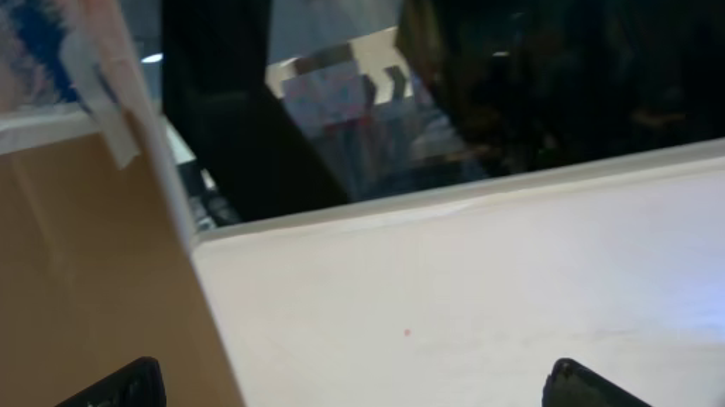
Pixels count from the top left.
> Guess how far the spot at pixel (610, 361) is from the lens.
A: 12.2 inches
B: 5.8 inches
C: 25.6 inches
C
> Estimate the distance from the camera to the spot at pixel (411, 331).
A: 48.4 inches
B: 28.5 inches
B
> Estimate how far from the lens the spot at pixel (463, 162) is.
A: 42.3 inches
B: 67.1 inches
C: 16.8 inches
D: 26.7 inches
D
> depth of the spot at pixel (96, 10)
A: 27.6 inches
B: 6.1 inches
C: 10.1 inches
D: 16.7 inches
A
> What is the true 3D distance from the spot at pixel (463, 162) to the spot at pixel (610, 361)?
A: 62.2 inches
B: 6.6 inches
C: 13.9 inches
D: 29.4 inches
C
